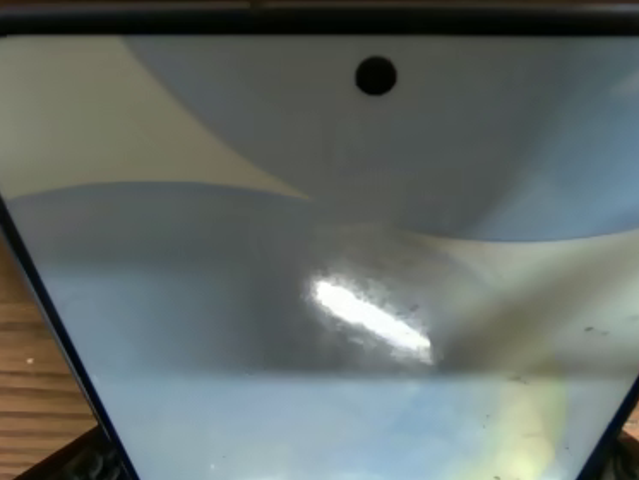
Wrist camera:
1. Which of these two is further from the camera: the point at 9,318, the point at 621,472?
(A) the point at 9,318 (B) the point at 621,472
A
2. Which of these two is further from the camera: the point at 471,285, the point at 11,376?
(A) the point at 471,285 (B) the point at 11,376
B
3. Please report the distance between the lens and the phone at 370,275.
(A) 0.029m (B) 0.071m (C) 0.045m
B
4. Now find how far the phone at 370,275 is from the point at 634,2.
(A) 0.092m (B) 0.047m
B
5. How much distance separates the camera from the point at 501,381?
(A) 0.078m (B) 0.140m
A
